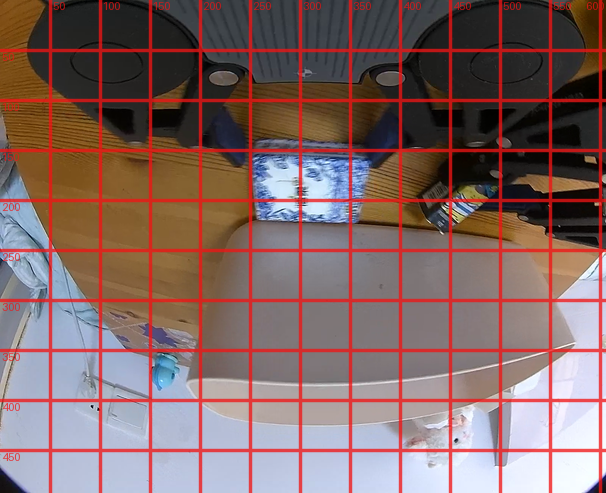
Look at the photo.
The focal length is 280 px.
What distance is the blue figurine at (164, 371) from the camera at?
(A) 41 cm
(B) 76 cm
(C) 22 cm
A
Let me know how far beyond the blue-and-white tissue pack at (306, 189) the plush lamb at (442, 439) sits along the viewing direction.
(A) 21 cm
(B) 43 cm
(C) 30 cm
A
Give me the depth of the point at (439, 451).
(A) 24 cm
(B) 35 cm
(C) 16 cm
B
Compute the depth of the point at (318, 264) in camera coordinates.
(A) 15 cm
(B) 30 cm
A
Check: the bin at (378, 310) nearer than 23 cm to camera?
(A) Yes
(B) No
A
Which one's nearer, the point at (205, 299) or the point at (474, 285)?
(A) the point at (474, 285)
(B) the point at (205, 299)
A
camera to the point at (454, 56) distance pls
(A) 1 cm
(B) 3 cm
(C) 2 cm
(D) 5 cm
D
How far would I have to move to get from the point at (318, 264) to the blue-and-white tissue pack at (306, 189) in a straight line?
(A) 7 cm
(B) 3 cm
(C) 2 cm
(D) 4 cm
D
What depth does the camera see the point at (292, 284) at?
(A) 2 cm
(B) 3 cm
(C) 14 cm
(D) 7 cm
C
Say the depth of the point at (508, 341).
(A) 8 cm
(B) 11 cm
B
